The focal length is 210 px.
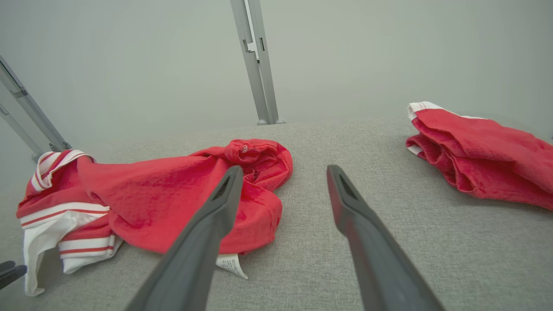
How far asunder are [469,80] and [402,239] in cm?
65.0

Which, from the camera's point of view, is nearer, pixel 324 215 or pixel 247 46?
pixel 324 215

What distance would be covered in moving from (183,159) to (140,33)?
66.1 centimetres

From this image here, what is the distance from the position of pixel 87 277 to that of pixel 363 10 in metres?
0.732

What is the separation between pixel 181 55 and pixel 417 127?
2.328 feet

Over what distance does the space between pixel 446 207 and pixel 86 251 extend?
1.246 ft

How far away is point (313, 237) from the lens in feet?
0.702

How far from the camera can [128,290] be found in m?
0.201

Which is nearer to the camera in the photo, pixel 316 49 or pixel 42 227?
pixel 42 227

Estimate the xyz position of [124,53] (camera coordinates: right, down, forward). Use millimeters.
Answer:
(-520, -348, 707)

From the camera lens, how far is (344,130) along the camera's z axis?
384 mm

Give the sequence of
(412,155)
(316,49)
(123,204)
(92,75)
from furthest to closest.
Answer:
(92,75) > (316,49) > (412,155) > (123,204)

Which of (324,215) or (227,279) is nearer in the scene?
(227,279)

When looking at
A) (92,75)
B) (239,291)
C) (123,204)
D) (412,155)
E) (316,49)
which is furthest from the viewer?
(92,75)

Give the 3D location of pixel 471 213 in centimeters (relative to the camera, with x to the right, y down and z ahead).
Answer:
(19.7, 5.9, 20.9)

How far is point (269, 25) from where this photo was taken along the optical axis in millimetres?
591

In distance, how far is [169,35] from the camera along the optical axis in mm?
653

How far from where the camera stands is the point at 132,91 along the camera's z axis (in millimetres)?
790

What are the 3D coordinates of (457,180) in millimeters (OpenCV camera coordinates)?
(185, 26, 213)

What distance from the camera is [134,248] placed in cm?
23.6

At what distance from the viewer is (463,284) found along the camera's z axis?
0.533 feet

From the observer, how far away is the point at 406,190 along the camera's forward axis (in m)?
0.244

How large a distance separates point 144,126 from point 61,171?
2.184ft
